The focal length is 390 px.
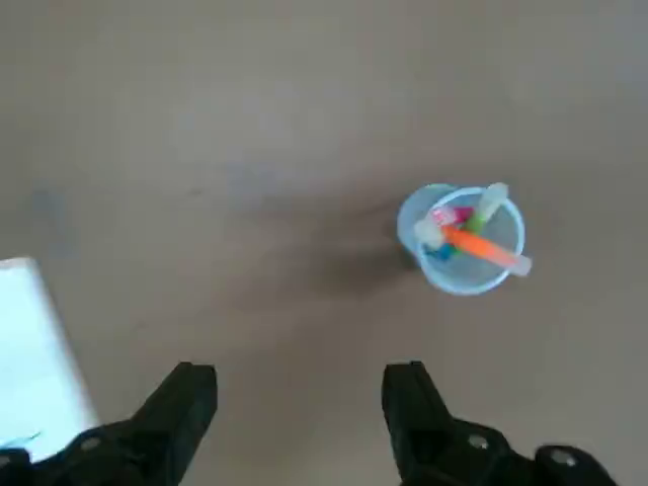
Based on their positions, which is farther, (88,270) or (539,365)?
(539,365)

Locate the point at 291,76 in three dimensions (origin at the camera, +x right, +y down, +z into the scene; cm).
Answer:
(-3.4, -16.3, 37.1)

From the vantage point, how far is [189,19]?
14.01 inches

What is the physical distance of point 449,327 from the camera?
44.2 centimetres

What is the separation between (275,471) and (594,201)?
1.569ft

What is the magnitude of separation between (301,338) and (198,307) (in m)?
0.116

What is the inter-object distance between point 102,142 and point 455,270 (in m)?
0.357

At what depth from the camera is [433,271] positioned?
1.092ft

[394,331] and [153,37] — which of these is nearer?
[153,37]

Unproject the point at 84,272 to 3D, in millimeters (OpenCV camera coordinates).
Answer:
(-253, 27, 405)

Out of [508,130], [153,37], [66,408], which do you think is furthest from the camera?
[66,408]

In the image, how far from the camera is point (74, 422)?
44.3 cm

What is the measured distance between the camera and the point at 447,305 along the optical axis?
43.5 cm

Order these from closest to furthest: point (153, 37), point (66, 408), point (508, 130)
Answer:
point (153, 37), point (508, 130), point (66, 408)

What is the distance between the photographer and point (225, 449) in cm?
46.3

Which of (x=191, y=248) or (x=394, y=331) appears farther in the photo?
(x=394, y=331)

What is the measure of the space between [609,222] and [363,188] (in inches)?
10.67

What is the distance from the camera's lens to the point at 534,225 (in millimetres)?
418

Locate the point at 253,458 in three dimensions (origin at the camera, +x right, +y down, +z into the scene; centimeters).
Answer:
(-8.8, 25.4, 46.8)

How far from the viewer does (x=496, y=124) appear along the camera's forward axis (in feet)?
1.283

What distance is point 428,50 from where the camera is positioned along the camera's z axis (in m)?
0.372

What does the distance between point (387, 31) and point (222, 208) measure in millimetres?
233

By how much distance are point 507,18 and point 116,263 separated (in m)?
0.457
